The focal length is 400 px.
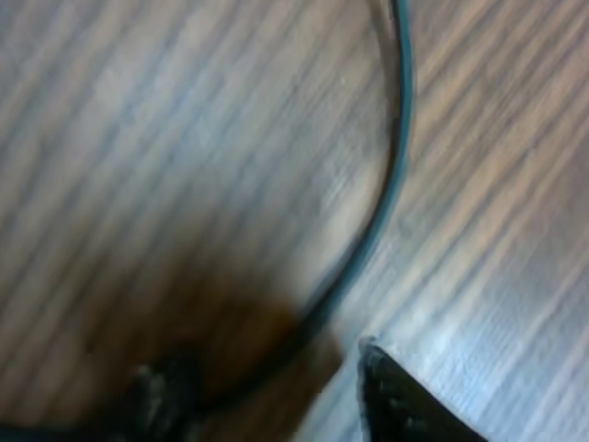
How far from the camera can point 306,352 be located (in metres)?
0.105

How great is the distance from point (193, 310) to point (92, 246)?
0.095ft

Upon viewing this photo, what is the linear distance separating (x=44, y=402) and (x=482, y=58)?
14.8 centimetres

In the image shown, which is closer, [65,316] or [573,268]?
[65,316]

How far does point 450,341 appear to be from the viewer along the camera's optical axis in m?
0.113

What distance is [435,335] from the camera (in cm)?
11.2

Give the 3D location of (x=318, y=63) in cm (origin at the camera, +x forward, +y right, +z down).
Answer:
(10.7, 0.6, -4.2)

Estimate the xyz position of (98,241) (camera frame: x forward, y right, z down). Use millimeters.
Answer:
(95, -48, 5)

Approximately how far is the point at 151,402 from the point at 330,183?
6.7 centimetres

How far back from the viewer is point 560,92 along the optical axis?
12.1 centimetres

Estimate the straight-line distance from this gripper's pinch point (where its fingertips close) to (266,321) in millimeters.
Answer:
12

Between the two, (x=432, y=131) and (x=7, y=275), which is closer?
(x=7, y=275)

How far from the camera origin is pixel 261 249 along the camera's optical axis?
10.3cm

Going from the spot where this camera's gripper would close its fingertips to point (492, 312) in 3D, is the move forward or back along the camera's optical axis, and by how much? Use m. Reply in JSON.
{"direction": "forward", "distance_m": 0.020}

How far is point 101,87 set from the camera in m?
0.096

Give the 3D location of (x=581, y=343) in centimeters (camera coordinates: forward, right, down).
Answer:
(12.1, 8.6, 3.7)

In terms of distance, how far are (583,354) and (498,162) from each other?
0.064m

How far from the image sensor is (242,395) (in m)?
0.102

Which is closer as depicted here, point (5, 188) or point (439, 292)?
point (5, 188)

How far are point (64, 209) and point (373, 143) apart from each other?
8.1cm

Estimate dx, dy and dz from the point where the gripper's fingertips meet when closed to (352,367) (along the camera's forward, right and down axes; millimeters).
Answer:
(12, 19, 5)

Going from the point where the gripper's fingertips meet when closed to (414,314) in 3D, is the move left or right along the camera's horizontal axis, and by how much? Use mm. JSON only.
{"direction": "right", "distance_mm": 37}

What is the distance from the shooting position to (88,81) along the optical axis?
9.6cm

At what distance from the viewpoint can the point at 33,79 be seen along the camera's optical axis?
93mm
